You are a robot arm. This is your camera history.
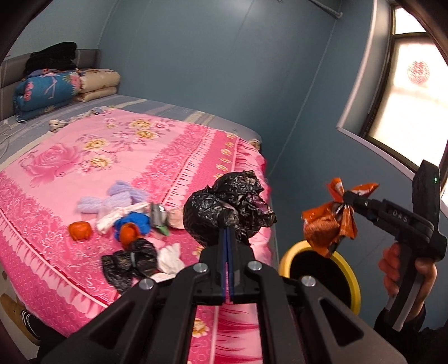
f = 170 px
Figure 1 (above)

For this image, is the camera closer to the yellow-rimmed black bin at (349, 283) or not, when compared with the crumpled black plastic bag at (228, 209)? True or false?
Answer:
false
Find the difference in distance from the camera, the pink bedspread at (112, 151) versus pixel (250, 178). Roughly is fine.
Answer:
approx. 43 centimeters
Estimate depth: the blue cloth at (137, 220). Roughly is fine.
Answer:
approx. 35 centimeters
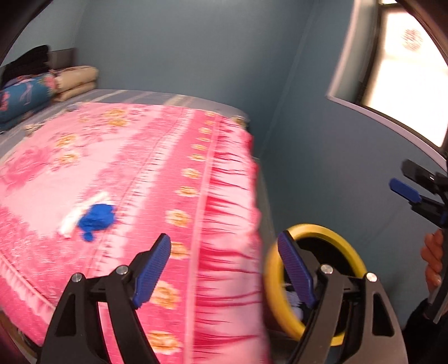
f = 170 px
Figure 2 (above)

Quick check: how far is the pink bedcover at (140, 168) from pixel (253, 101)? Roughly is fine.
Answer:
approx. 140 centimeters
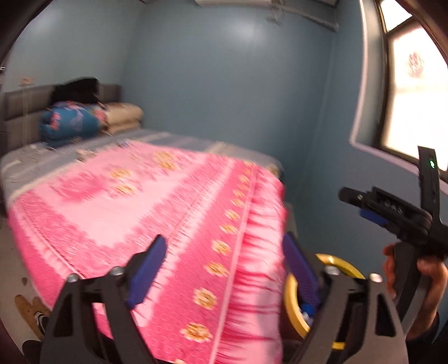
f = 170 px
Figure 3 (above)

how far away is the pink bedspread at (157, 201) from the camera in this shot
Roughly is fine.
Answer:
approx. 61 centimeters
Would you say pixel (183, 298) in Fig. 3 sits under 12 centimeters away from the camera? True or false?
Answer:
false
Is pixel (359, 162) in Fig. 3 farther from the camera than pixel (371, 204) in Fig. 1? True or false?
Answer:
true
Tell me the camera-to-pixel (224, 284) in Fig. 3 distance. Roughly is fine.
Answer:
approx. 35 centimeters
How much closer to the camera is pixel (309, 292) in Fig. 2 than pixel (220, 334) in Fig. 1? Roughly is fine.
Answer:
17 centimeters
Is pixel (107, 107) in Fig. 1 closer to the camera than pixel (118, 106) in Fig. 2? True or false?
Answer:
false
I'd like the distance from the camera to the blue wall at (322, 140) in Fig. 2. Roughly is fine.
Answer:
approx. 74 centimeters
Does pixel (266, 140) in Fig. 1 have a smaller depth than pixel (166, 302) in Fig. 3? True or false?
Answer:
false
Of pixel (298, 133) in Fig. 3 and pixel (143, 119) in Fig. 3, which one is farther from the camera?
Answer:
pixel (143, 119) in Fig. 3
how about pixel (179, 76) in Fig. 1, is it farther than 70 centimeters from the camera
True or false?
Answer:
true
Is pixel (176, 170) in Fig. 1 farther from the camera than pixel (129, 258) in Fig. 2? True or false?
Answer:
true
